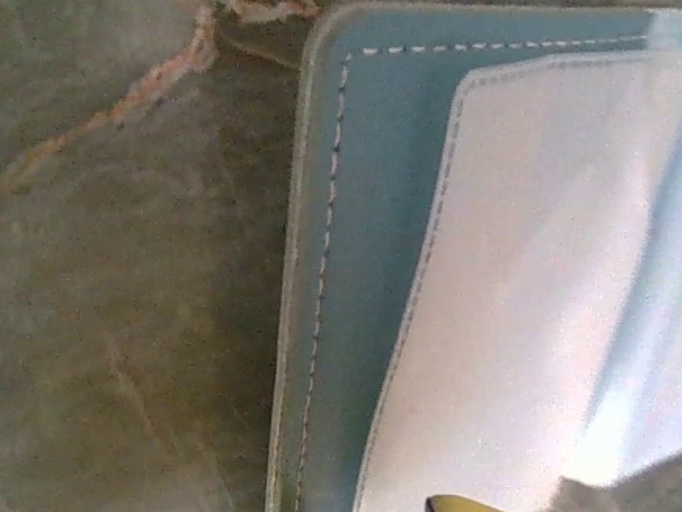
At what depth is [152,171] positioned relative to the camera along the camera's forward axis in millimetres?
75

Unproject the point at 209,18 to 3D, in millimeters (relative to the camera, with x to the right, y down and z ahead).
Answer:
(-14, -26, 70)

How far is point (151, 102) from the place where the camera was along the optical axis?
71mm

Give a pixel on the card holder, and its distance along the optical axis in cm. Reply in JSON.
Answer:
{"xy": [527, 254], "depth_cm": 9.9}

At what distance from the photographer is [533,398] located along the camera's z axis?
118 millimetres

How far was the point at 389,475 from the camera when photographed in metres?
0.113

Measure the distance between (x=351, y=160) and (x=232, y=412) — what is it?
0.044 meters

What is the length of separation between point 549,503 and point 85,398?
125 millimetres

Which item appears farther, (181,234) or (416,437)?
(416,437)

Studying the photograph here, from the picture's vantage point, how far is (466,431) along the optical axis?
0.377 feet

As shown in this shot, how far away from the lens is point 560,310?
0.109 m

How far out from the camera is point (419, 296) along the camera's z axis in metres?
0.095

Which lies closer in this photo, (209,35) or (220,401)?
(209,35)

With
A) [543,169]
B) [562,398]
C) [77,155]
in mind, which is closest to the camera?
[77,155]

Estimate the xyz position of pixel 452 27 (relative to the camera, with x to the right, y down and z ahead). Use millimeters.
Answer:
(14, -29, 80)

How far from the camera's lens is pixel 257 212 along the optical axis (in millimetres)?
83

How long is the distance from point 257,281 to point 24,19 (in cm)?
4.1

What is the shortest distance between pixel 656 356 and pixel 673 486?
9.1cm
